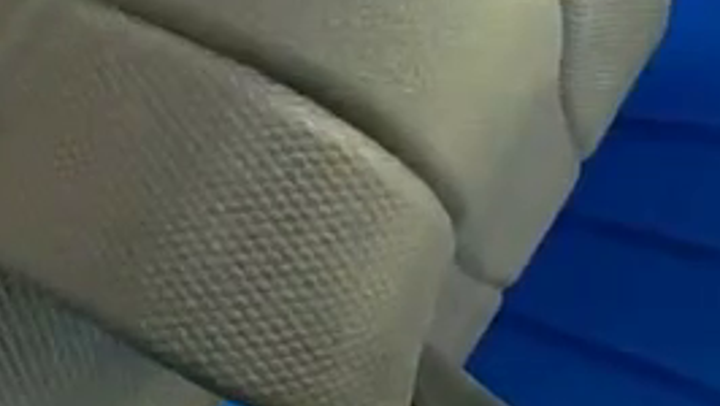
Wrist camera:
Work out whether the spot at column 531, row 55 or the spot at column 607, row 391 is the more distant one.
=> The spot at column 607, row 391.
For the log: distance between the spot at column 377, row 236 and the spot at column 4, row 315 (mm)?
=> 38 millimeters.
Which is the more faraway one, the spot at column 502, row 393 or the spot at column 17, row 223?
=> The spot at column 502, row 393.
